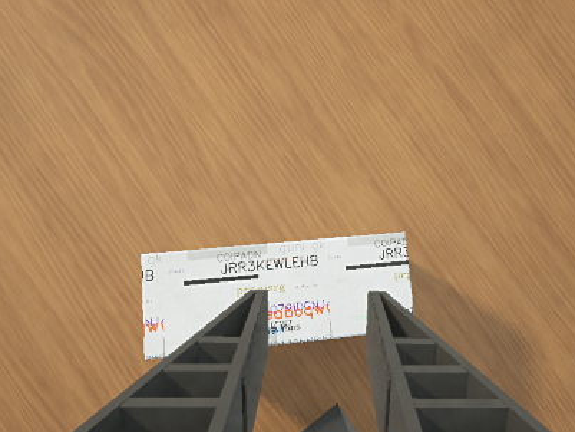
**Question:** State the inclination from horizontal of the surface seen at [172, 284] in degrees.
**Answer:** 0

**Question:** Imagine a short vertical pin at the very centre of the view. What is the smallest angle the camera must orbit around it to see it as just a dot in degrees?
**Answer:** 5

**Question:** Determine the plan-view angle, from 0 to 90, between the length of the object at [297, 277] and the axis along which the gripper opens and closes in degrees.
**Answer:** 6

